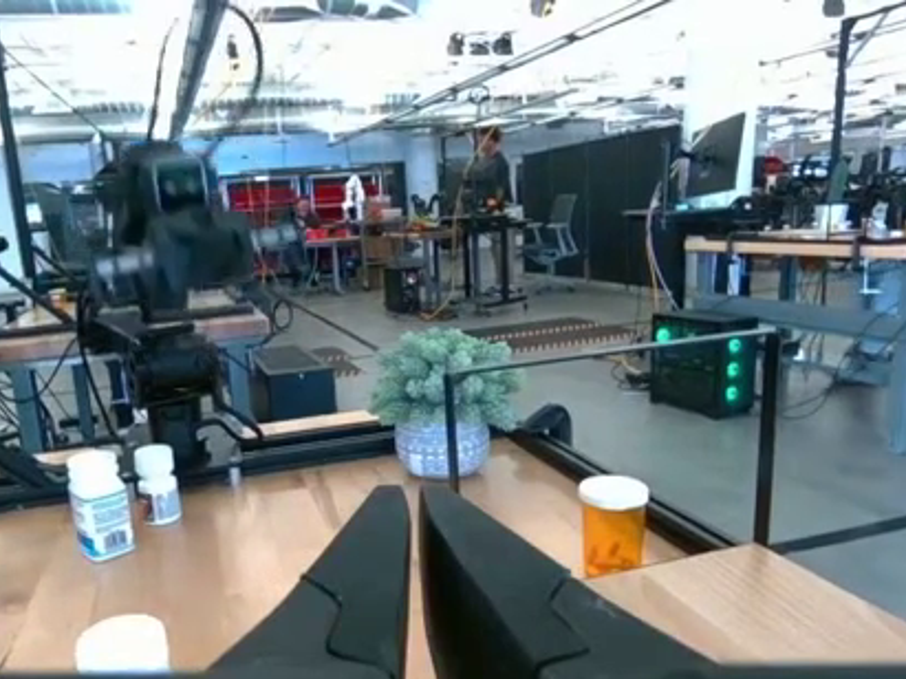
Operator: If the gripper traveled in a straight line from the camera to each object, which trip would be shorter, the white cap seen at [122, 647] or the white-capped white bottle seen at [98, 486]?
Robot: The white cap
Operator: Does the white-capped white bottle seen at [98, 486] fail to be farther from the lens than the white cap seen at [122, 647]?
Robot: No
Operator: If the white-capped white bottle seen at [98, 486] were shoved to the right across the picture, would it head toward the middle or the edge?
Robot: The middle
